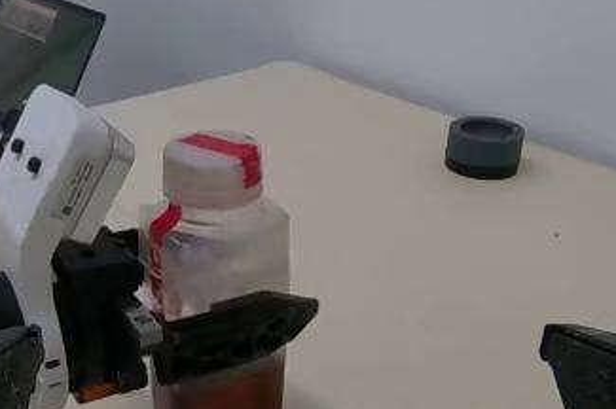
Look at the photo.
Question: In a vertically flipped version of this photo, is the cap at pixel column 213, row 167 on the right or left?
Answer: left

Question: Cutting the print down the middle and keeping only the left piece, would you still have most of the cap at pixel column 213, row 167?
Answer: yes

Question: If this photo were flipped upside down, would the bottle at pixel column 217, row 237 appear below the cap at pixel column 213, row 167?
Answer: no

